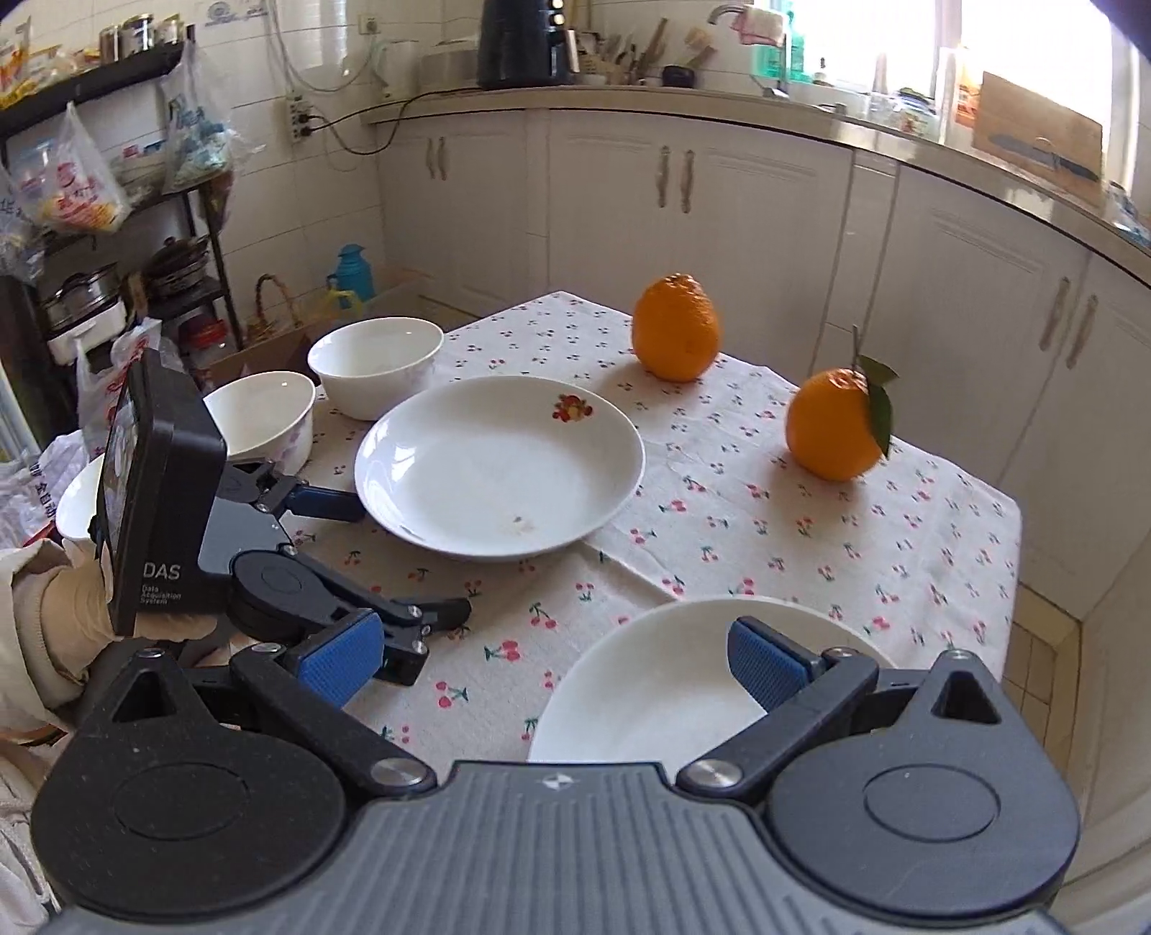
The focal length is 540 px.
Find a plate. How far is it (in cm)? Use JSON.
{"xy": [489, 469], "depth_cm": 37.0}
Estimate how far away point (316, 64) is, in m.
1.211
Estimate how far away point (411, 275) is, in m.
1.777
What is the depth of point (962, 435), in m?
0.818
